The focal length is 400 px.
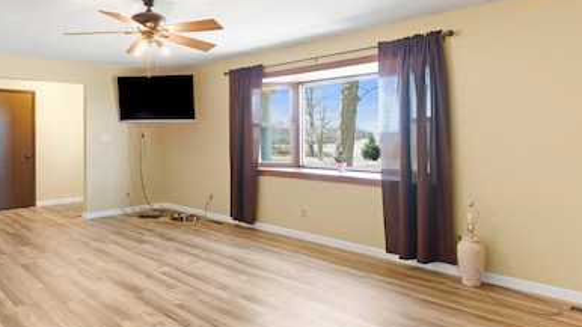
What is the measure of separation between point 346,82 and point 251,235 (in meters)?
2.32

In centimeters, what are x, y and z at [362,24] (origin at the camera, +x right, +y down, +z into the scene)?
(70, -144, 427)

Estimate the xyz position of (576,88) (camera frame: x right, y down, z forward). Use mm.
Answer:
(2126, -597, 3523)

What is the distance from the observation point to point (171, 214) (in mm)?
6418

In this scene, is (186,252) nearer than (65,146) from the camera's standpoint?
Yes

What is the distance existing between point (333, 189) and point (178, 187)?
313cm

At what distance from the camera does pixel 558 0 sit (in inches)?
139

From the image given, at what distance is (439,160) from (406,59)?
1028 mm

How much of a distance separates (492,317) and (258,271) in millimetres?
1837

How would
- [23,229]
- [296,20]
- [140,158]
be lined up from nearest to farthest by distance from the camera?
1. [296,20]
2. [23,229]
3. [140,158]

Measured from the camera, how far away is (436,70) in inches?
159

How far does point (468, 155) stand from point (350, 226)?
1442mm

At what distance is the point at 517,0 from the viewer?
12.1 ft

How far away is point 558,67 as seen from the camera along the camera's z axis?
357 cm

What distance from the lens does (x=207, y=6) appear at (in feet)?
11.0

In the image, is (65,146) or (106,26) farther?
(65,146)

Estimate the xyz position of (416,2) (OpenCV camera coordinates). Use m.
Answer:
(1.04, -1.40, 3.62)

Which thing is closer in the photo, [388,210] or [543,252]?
[543,252]

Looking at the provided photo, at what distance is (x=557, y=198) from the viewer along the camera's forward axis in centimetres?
366

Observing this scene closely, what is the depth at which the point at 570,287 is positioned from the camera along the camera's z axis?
3.64 meters

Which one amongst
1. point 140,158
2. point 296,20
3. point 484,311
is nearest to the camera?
point 484,311

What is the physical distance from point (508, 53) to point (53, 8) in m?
3.93

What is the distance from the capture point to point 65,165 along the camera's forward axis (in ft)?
23.2
